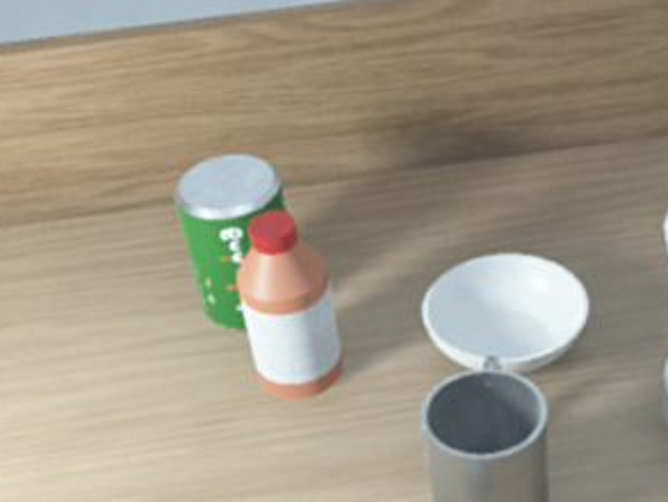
The z-distance from the camera to the bowl @ (x=504, y=311) is 936 mm.
Between the spot at (x=454, y=496) and the can @ (x=222, y=227), the nearer to the camera turns out to be the spot at (x=454, y=496).
In camera coordinates, the spot at (x=491, y=398) has a depth of 796 mm.
Going straight from the spot at (x=454, y=496) to the spot at (x=491, y=398) covers 71 mm.
Of the two, the spot at (x=518, y=263) and the spot at (x=320, y=172), the farther is the spot at (x=320, y=172).
A string stretched from the spot at (x=660, y=373) to the can @ (x=222, y=227) would measure 317 mm.
From where the picture was taken, the spot at (x=660, y=373) is about 870 mm away.
